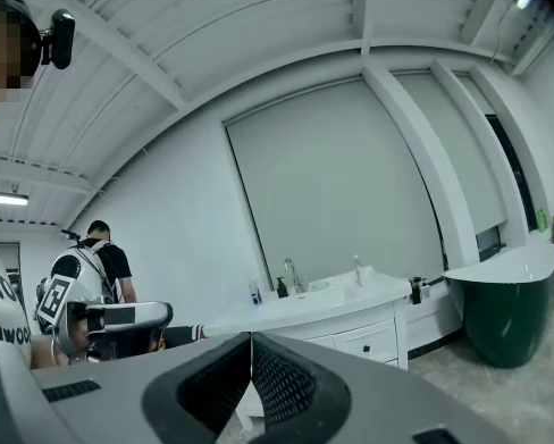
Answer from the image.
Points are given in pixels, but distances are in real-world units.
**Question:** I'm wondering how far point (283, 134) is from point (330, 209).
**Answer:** It's about 0.82m.

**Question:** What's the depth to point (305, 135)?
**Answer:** 1.53m or so.

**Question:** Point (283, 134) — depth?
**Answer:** Roughly 1.57m.

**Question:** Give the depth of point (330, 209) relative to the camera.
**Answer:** 1.40m, roughly.

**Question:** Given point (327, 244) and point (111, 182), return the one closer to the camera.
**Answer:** The closer one is point (327, 244).

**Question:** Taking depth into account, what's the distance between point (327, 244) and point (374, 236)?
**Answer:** It's about 0.39m.

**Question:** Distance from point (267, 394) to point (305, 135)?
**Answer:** It comes to 1.73m.

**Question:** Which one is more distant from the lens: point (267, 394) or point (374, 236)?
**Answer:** Farther: point (374, 236)

